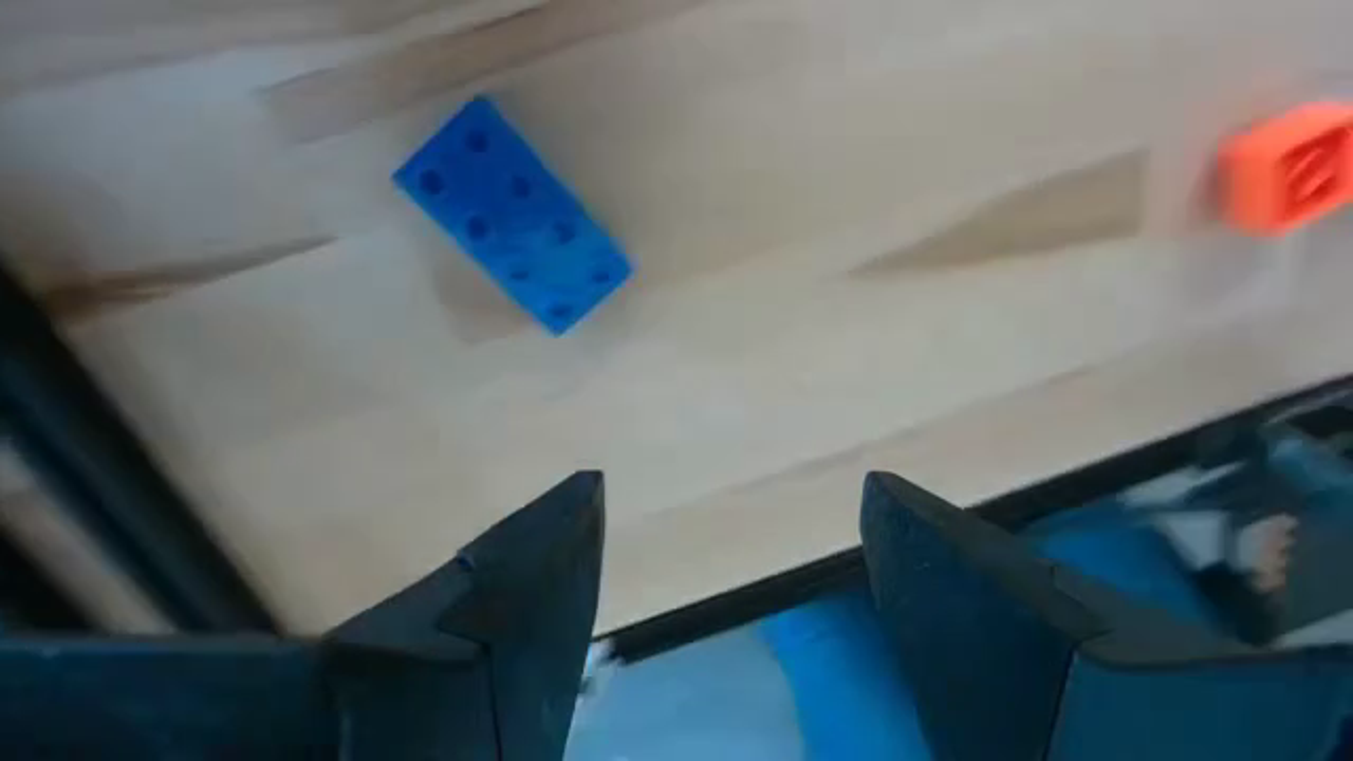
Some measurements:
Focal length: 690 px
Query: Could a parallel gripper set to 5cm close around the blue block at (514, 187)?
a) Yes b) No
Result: a
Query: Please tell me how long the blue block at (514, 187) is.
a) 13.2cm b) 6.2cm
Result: b
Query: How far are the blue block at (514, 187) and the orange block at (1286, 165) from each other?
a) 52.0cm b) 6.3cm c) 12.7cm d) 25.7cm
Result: d
